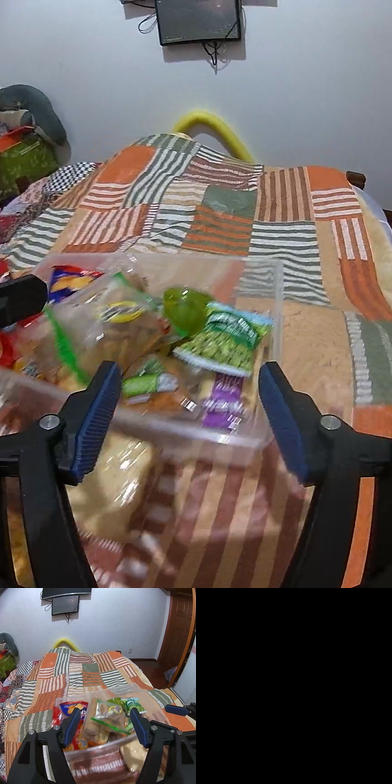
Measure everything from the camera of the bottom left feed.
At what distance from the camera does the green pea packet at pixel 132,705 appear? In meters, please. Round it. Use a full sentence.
The distance from the camera to the green pea packet at pixel 132,705 is 0.24 meters.
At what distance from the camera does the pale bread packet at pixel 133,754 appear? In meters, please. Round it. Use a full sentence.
The distance from the camera to the pale bread packet at pixel 133,754 is 0.15 meters.
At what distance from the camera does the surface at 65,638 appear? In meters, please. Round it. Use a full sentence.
The distance from the camera to the surface at 65,638 is 1.26 meters.
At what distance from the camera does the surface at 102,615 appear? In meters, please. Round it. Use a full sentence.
The distance from the camera to the surface at 102,615 is 1.14 meters.
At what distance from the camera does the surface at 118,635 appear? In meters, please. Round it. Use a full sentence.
The distance from the camera to the surface at 118,635 is 1.44 meters.
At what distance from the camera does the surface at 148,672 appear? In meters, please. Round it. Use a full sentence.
The distance from the camera to the surface at 148,672 is 1.59 meters.
